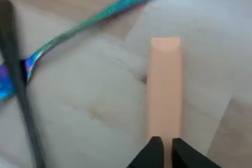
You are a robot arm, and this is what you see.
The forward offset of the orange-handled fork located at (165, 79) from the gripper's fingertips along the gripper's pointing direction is 2.3 cm.
